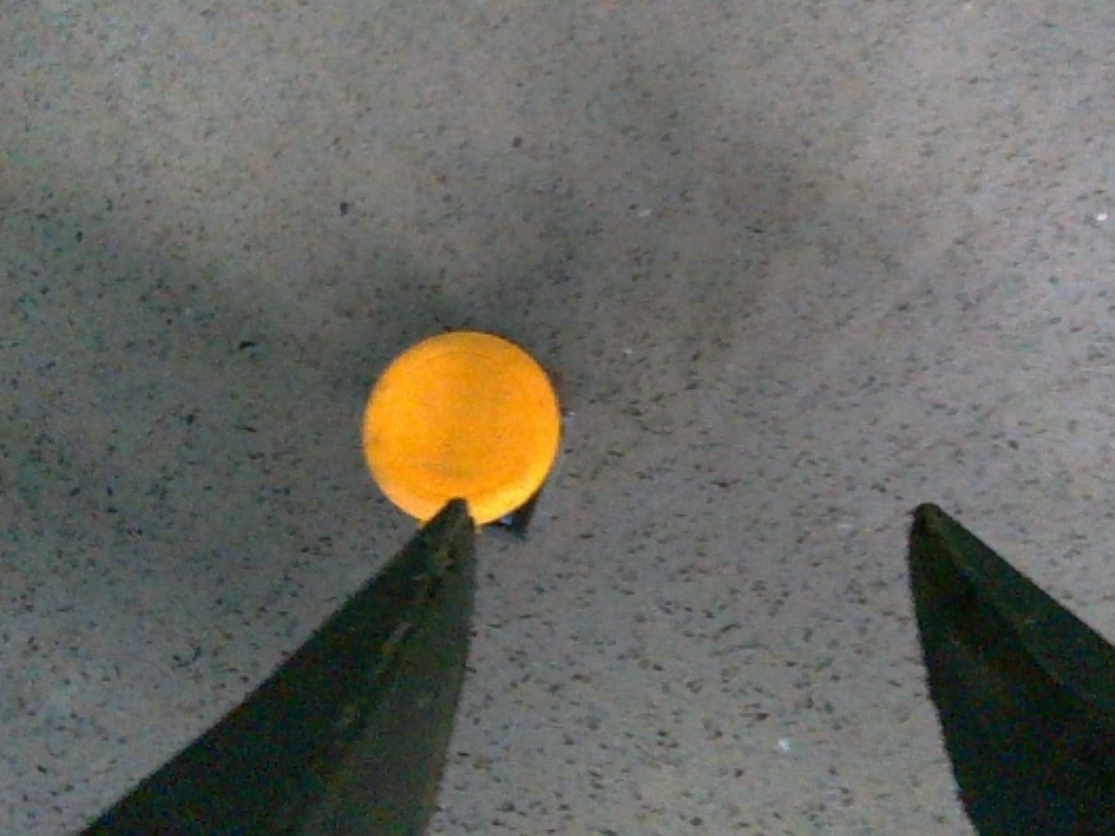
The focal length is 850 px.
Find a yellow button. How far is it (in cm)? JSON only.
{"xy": [462, 411], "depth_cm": 16.1}
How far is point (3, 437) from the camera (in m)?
0.23
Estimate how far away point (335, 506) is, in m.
0.23
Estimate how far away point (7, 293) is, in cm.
24.4
